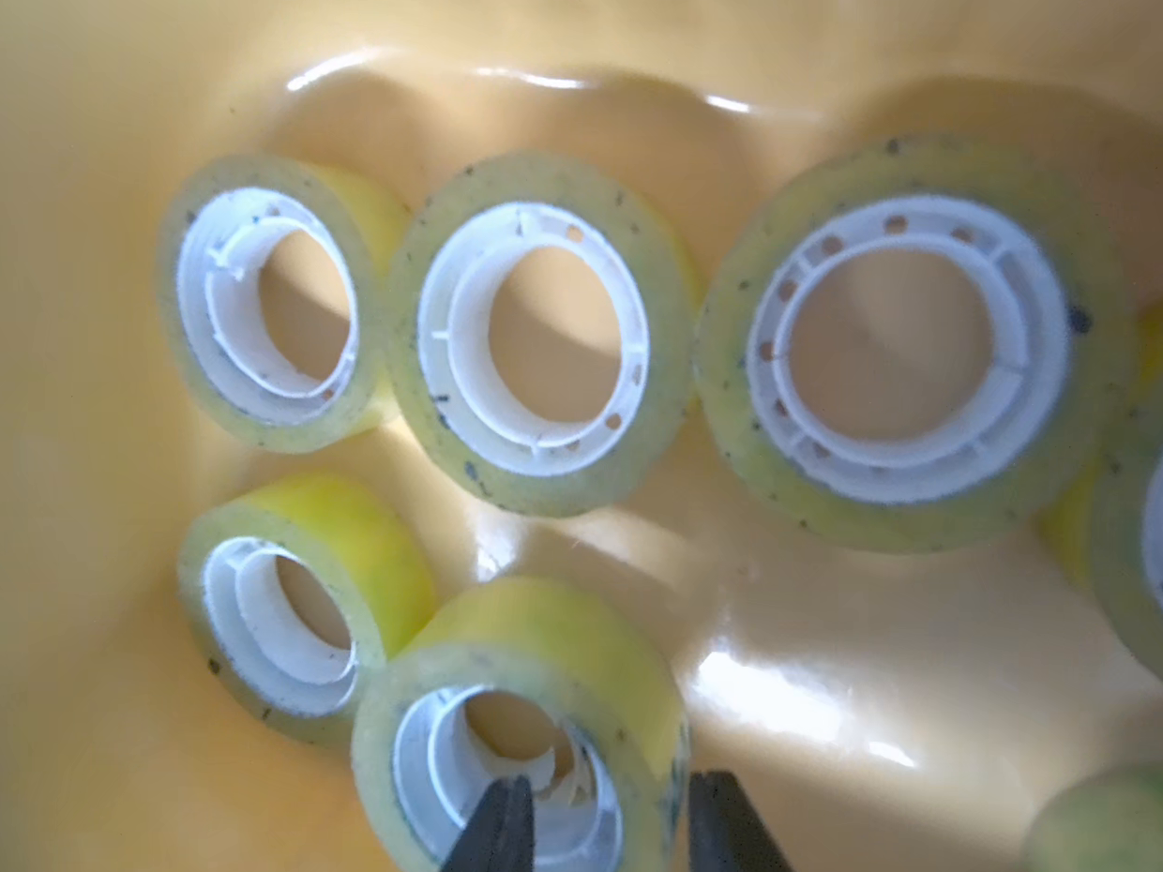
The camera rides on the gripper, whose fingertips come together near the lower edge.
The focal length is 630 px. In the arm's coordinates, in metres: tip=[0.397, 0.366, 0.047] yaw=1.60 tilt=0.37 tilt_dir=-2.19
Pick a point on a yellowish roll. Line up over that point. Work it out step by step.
Yellowish roll: pixel (526, 652)
Where the gripper would land: (597, 836)
Error right in the picture ≈ -0.010 m
Error up in the picture ≈ 0.028 m
Picture right, in the arm's axes = (cos(yaw), sin(yaw)) = (cos(1.60), sin(1.60)) = (-0.029, 1.000)
Picture up, in the arm's axes = (-sin(yaw), cos(yaw)) = (-1.000, -0.029)
Move = error right · picture right + error up · picture up = -0.010 · (-0.029, 1.000) + 0.028 · (-1.000, -0.029) = (-0.028, -0.011) m
Target = tip + move = (0.397, 0.366) + (-0.028, -0.011) = (0.369, 0.355) m
Distance to move = √((-0.028)² + (-0.011)²) = 0.030 m
Lined up to begin with (within 0.02 m)? 0.030 ≥ 0.02, so no
